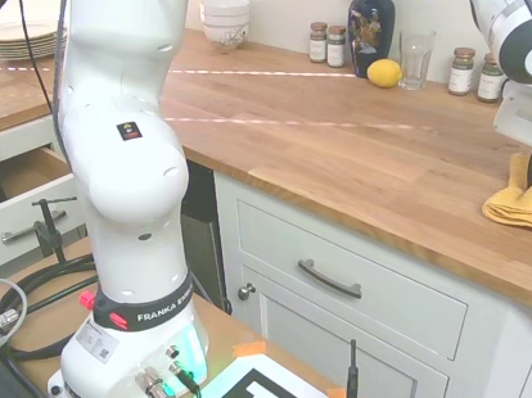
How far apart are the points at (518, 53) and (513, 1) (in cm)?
6.9
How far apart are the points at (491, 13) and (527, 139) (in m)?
0.202
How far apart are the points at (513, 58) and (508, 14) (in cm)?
5.3
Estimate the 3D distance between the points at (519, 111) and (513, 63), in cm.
15.3
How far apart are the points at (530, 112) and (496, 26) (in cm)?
16.4
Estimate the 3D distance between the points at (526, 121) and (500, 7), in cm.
18.1
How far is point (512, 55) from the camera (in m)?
0.580
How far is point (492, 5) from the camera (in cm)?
62.7
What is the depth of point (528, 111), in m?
0.708
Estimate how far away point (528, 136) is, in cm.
72.5
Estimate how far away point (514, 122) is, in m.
0.730
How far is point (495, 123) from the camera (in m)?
0.754
